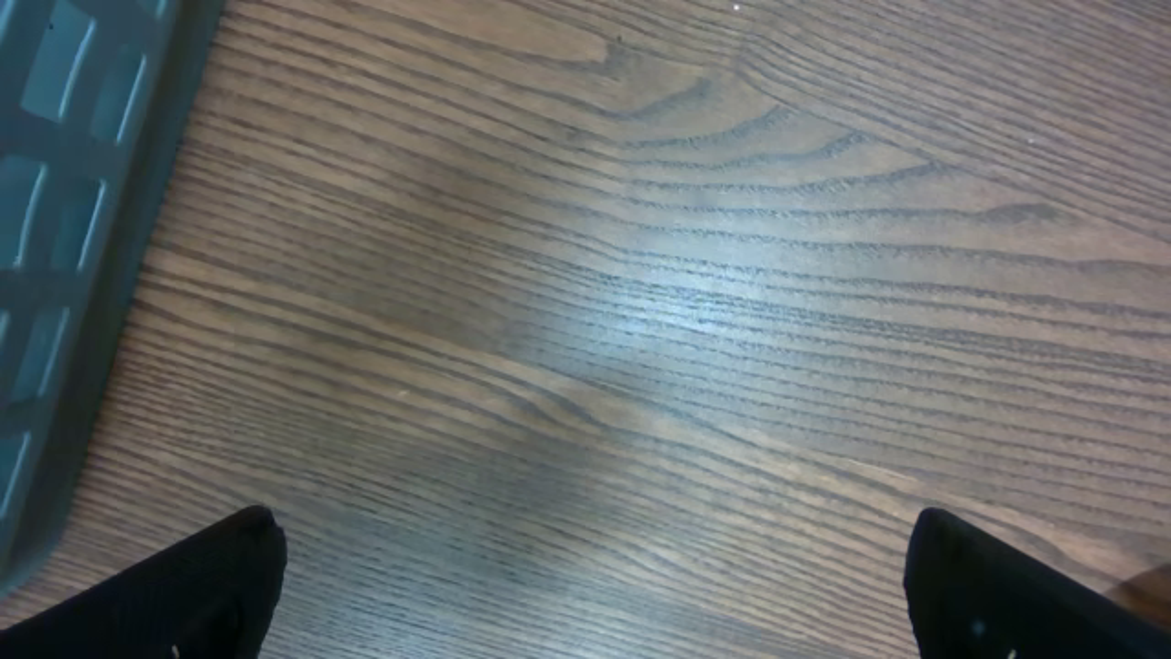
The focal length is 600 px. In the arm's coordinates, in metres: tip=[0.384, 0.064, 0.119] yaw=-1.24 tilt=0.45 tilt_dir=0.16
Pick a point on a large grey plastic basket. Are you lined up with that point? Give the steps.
Large grey plastic basket: pixel (99, 55)
Spot straight below the gripper: (558, 416)
Error right in the image ~ -0.116 m
Error up in the image ~ 0.100 m
Image right, in the arm's axes = (cos(yaw), sin(yaw)) = (cos(-1.24), sin(-1.24)) = (0.325, -0.946)
Image up, in the arm's axes = (-sin(yaw), cos(yaw)) = (0.946, 0.325)
Move = error right * image right + error up * image up = -0.116 * (0.325, -0.946) + 0.100 * (0.946, 0.325) = (0.057, 0.142) m
New position = tip + move = (0.384, 0.064) + (0.057, 0.142) = (0.441, 0.206) m
Distance to move = sqrt(0.057**2 + 0.142**2) = 0.153 m
Lined up (within 0.02 m)? 0.153 >= 0.02, so no
